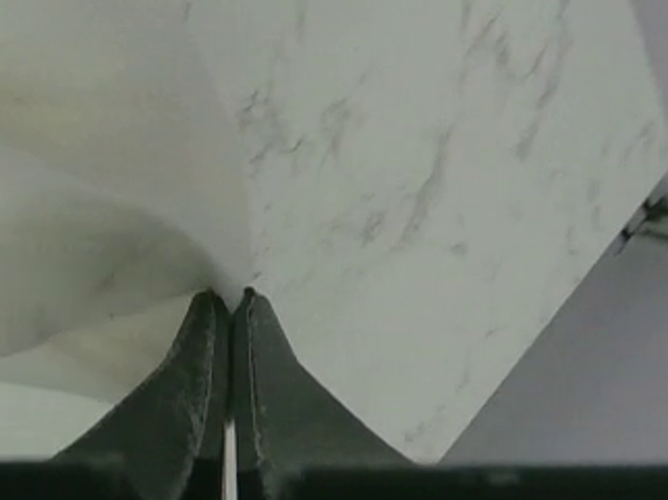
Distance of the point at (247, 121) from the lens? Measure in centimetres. 37.0 cm
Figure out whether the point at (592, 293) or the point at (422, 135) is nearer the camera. the point at (422, 135)
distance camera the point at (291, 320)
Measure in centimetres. 42.3 cm
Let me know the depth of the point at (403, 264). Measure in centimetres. 46.4 cm
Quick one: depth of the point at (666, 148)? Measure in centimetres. 60.6 cm
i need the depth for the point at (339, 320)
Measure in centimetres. 44.4 cm
